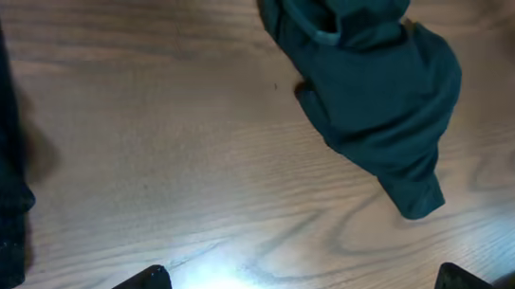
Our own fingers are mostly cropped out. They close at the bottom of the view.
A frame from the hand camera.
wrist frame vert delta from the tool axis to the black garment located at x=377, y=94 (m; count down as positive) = -0.002
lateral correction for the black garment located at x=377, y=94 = right
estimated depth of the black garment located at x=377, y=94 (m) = 0.324
